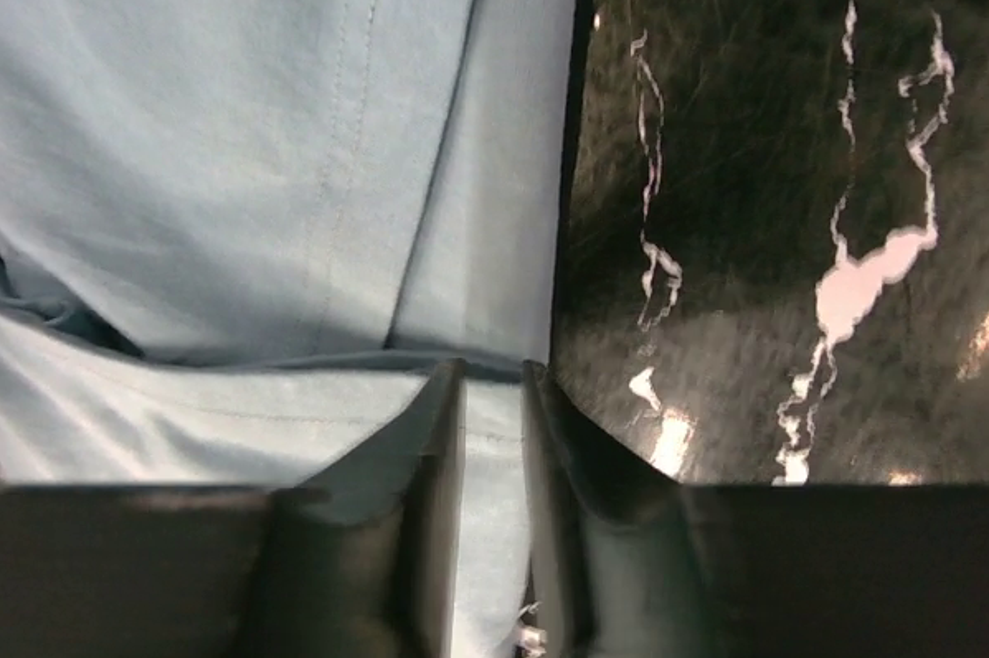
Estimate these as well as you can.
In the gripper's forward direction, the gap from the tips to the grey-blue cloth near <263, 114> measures 4 cm.
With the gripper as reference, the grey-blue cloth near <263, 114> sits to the left.
